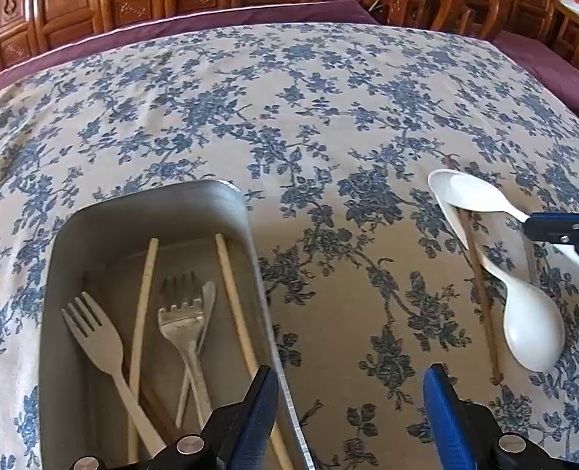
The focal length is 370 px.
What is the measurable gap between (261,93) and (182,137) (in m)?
0.115

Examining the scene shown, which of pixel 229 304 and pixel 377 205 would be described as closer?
pixel 229 304

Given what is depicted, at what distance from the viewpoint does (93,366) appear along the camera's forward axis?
19.6cm

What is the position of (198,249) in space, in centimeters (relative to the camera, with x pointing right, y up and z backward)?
(-6.3, -0.9, -25.0)

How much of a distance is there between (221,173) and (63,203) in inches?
5.99

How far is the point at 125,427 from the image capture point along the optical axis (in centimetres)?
17.4

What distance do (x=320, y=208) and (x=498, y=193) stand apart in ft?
0.477

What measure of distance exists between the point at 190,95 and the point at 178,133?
0.092 m

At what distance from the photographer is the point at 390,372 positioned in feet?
0.643

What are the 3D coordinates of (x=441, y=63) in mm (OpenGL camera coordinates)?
(224, 279, -499)

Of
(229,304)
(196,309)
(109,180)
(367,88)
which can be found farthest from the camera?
(367,88)

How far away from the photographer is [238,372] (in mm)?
197

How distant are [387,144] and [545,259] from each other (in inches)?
7.12

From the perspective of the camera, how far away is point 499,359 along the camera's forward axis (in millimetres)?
198

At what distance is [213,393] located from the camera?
0.189 m

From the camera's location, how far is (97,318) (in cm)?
19.4

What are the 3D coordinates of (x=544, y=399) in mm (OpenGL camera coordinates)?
(161, -103, -176)

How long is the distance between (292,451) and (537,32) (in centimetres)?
173.2

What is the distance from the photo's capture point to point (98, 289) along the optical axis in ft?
0.757

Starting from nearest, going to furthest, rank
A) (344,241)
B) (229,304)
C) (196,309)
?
(196,309) → (229,304) → (344,241)

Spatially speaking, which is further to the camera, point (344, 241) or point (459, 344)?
point (344, 241)

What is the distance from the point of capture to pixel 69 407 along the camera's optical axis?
15.5 cm
